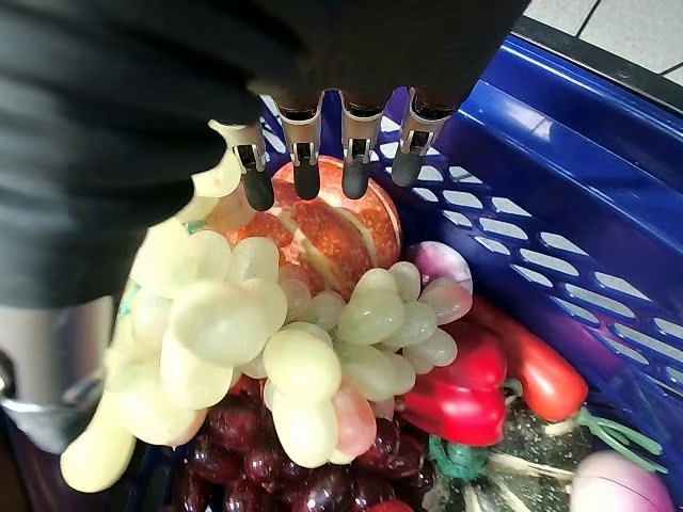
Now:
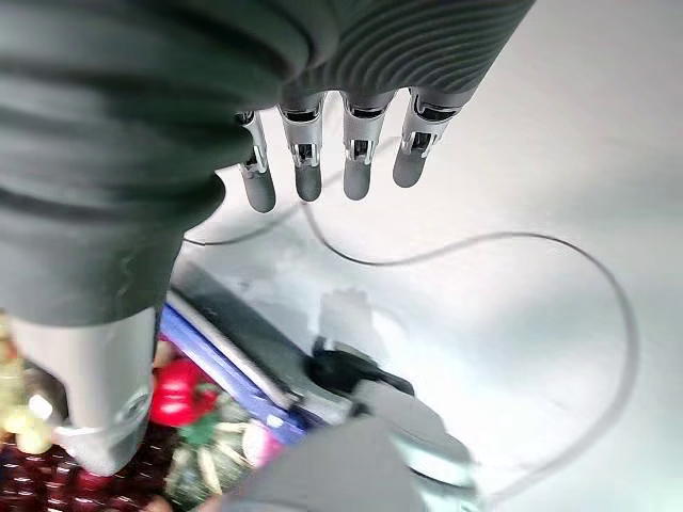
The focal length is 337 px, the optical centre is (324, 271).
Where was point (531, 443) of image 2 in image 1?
out of view
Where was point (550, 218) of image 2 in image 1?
out of view
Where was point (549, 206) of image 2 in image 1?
out of view
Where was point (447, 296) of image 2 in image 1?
out of view
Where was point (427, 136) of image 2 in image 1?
on the gripper
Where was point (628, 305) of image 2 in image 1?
out of view
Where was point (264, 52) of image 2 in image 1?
on the gripper
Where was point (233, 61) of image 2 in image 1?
on the gripper
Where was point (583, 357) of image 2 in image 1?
out of view
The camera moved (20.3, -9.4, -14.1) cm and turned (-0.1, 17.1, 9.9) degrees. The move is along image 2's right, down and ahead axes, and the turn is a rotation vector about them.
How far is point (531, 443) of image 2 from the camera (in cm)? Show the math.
Match in image 1: out of view, so can't triangulate
Depth by eye ~ 58.7 cm
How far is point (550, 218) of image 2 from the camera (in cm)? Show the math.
Match in image 1: out of view, so can't triangulate
Depth by eye ~ 64.2 cm
